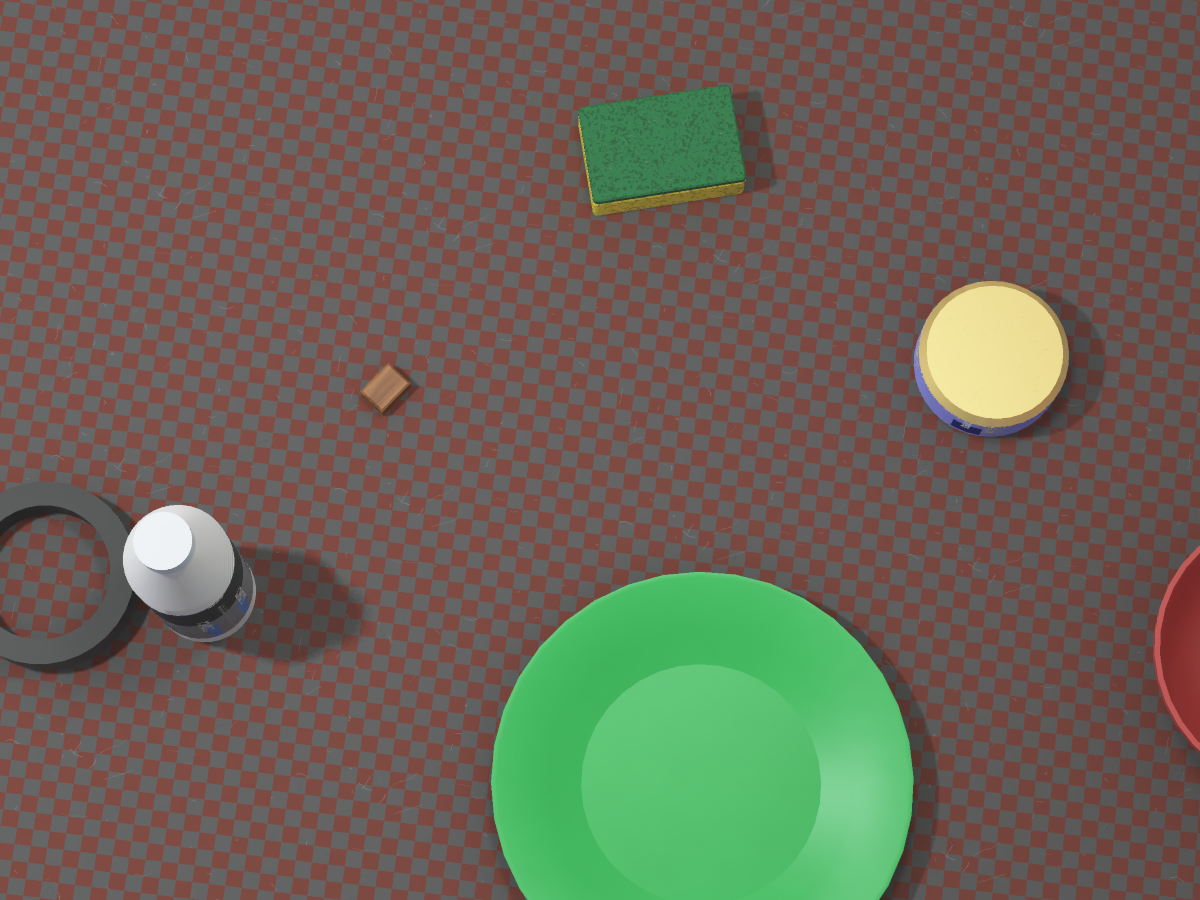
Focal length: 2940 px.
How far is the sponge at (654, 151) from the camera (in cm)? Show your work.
Physical size: about 9.0 cm
Endpoints: (585, 162), (739, 138)
Apparent size = sqrt((739 - 585)^2 + (162 - 138)^2) = 156 px
Distance = focal length * physical size / apparent size = 2940 * 9.0 / 156 = 169.6 cm
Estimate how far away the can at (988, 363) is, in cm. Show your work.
Physical size: about 8.8 cm
Endpoints: (956, 428), (1026, 289)
Apparent size = sqrt((1026 - 956)^2 + (428 - 289)^2) = 156 px
Distance = focal length * physical size / apparent size = 2940 * 8.8 / 156 = 165.8 cm
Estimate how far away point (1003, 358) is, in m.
1.656
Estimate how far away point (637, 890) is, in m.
1.625
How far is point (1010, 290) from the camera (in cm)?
166.4
